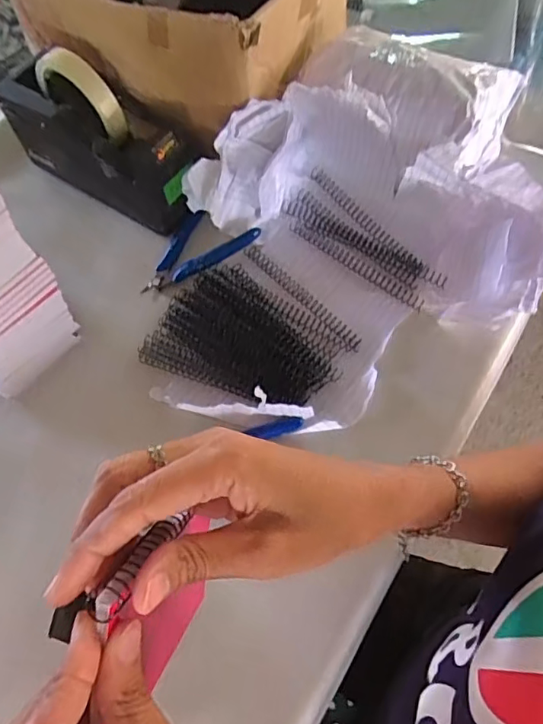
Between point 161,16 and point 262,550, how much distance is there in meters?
0.434

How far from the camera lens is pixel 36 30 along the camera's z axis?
0.553 meters

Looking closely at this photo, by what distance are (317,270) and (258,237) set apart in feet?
0.227

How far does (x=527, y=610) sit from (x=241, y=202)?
41.5cm

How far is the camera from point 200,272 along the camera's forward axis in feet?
1.698

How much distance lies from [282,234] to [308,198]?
45 millimetres

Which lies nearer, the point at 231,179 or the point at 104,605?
the point at 104,605

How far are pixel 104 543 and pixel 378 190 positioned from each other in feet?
1.425

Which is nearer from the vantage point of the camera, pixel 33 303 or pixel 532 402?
pixel 33 303

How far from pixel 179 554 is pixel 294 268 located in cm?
36.0

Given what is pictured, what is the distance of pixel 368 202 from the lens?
1.745 feet

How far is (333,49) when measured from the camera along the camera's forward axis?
51.5cm

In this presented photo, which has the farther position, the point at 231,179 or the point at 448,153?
the point at 231,179

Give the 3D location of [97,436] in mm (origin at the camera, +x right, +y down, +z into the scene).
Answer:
(-148, 66, 457)

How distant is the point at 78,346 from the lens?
0.497 metres

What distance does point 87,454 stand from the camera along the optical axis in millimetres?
449

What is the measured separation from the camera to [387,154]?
50.0 cm

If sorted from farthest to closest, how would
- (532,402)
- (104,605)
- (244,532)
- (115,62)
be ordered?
(532,402)
(115,62)
(244,532)
(104,605)

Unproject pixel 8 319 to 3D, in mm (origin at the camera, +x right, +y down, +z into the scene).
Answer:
(-209, -31, 436)

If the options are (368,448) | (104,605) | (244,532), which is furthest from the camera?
(368,448)

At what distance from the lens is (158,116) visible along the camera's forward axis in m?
0.556

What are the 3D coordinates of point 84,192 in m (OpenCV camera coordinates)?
(-0.198, -0.176, 0.590)

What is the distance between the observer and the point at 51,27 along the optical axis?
52.8 cm
